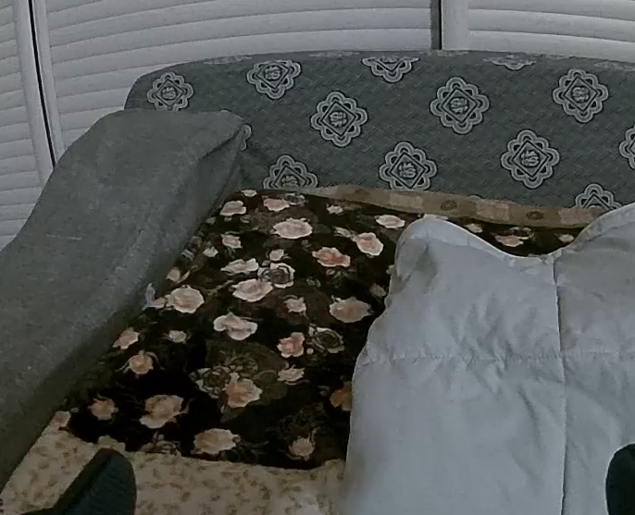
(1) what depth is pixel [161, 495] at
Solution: Approximately 365 mm.
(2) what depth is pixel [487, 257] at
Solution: Approximately 394 mm.
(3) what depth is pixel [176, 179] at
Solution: Approximately 639 mm.
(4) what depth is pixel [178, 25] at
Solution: Approximately 1070 mm.
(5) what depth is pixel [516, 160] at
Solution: Approximately 759 mm.
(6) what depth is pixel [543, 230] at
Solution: Approximately 717 mm.
